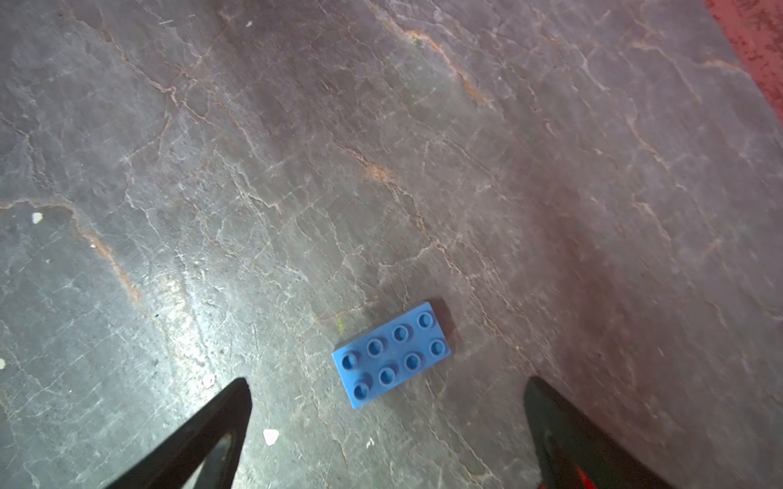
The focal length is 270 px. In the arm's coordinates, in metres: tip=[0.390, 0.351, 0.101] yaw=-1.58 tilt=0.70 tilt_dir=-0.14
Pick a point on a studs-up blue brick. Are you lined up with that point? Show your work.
Studs-up blue brick: pixel (387, 355)
Where the gripper would land if it went straight down: (375, 360)
Error right in the picture ≈ 0.007 m
Error up in the picture ≈ 0.002 m
Picture right, in the arm's axes = (cos(yaw), sin(yaw)) = (cos(-1.58), sin(-1.58)) = (-0.009, -1.000)
Picture up, in the arm's axes = (-sin(yaw), cos(yaw)) = (1.000, -0.009)
Move = error right * picture right + error up * picture up = 0.007 * (-0.009, -1.000) + 0.002 * (1.000, -0.009) = (0.002, -0.007) m
Goal = tip + move = (0.390, 0.351) + (0.002, -0.007) = (0.392, 0.344) m
Distance to move = sqrt(0.002^2 + (-0.007)^2) = 0.007 m
Lined up (within 0.02 m)? 0.007 < 0.02, so yes
